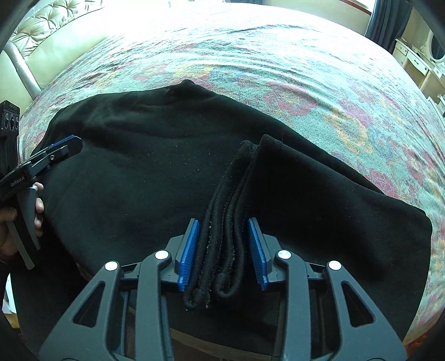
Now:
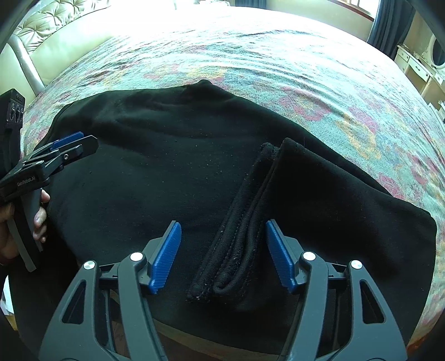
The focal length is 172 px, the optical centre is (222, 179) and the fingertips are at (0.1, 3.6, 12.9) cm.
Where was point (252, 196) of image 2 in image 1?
[231, 194]
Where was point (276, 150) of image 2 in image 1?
[254, 147]
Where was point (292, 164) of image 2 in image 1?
[271, 161]
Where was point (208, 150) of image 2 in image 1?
[187, 149]
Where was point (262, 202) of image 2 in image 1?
[242, 200]
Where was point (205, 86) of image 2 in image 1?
[188, 86]
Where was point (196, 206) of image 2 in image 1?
[173, 203]
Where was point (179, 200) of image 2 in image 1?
[158, 197]
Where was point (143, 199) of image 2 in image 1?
[127, 197]
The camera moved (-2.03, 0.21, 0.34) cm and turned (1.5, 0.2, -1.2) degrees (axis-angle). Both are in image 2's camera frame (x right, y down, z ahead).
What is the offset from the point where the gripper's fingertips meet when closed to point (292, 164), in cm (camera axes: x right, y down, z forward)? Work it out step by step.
In image 1: (271, 161)
Lens distortion: too large to triangulate
Depth: about 12.0 cm
Right of the camera: about 5.2 cm
Down from the camera: about -1.2 cm
From the fingertips = (right, down, depth) - fingertips = (5.2, -1.2, 12.0) - (0.1, 3.6, 12.9) = (5.1, -4.8, -0.9) cm
Between the fingers? no
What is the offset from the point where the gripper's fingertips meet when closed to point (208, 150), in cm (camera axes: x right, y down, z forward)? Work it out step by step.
In image 1: (187, 149)
Lens distortion: small
With the camera's turn undone = (187, 149) rotated by (-1.5, -0.2, 1.2) degrees = (187, 153)
Parallax in x = 187 - 208 = -21 px
Pixels from centre = 187 - 222 = -35 px
Depth = (focal length * move right - pixels from centre * move ahead) / parallax = (172 * (-2.03) - (-35) * 0.34) / (-21) = (-349.16 - (-11.9)) / (-21) = -337.26 / (-21) = 16.1 cm
Right of the camera = (x - centre x) * depth / focal length = (208 - 222) * 16.1 / 172 = -1.3 cm
Down from the camera = (y - centre y) * depth / focal length = (150 - 179) * 16.1 / 172 = -2.7 cm
From the fingertips = (right, down, depth) - fingertips = (-1.3, -2.7, 16.1) - (0.1, 3.6, 12.9) = (-1.4, -6.3, 3.2) cm
Between the fingers? no
